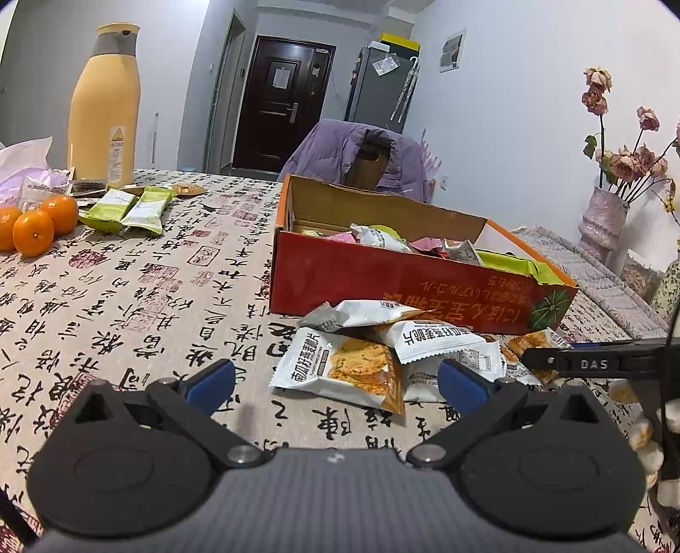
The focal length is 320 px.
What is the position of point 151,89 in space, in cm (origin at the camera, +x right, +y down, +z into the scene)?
(-157.7, -164.5, 197.7)

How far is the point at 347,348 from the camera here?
0.708 ft

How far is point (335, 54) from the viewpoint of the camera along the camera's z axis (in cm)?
380.8

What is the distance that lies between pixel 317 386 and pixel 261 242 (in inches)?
9.20

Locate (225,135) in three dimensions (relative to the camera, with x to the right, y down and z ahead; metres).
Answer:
(-1.523, -2.021, 3.819)

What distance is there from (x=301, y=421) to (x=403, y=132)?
10.395ft

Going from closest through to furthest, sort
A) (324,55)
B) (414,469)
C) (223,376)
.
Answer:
(414,469)
(223,376)
(324,55)

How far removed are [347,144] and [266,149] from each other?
3738 mm

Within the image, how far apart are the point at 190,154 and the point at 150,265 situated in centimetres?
293.8

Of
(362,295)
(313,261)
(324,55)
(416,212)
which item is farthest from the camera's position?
(324,55)

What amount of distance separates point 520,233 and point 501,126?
812 mm

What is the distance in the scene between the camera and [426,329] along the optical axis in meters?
0.198

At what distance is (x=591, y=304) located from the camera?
0.467 m

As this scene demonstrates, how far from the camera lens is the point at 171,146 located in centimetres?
227.8

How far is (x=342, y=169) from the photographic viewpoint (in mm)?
1173

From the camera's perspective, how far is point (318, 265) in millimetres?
233

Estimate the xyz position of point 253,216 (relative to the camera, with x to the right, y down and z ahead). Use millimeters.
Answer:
(-122, -99, 449)

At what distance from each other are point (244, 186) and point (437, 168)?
1.832m

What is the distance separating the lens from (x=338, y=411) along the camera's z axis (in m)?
0.179

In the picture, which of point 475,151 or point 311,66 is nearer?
point 475,151

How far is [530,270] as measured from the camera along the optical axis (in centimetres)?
26.3

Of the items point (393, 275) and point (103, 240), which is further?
point (103, 240)

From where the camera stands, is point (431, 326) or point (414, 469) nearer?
point (414, 469)
